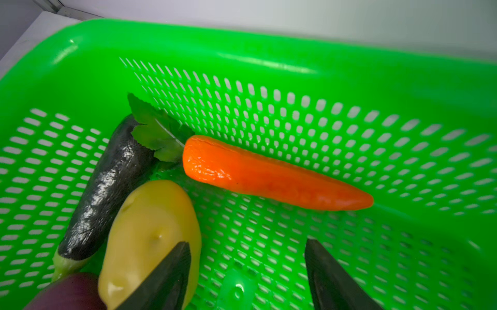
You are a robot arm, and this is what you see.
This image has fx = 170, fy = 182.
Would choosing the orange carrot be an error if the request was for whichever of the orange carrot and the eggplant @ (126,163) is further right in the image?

no

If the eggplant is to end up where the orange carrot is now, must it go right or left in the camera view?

right

